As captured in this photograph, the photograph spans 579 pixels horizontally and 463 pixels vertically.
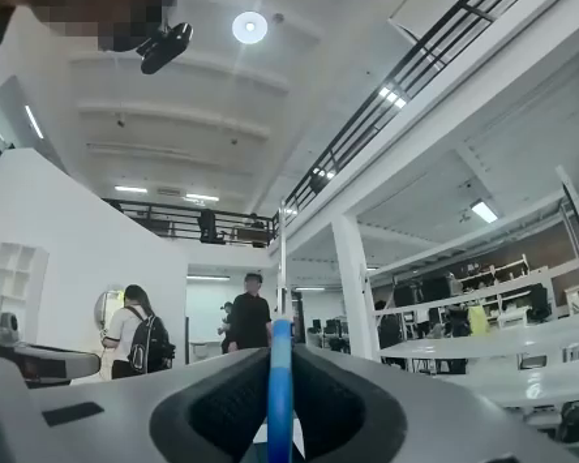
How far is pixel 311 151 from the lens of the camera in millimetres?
6302

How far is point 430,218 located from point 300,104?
3573mm

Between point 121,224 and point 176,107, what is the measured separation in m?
3.998

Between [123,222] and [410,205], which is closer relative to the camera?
[123,222]

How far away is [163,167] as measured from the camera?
583.2cm

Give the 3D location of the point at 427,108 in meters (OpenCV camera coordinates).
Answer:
(1.190, -1.084, 1.385)

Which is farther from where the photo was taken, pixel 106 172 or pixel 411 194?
pixel 106 172

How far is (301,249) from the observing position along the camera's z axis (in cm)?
347.3

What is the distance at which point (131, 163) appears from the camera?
17.438ft

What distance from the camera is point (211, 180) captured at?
679.0cm

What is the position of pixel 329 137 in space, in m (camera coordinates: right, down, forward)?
(1.232, -2.921, 5.813)

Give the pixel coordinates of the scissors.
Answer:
(282, 406)

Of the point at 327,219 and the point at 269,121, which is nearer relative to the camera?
the point at 327,219

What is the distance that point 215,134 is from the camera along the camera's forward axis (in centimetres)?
525.7

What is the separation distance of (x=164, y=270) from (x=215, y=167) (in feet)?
16.419

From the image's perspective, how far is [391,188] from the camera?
6.528 ft

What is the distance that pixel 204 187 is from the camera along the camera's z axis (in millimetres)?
7005

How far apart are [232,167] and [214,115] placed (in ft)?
6.236
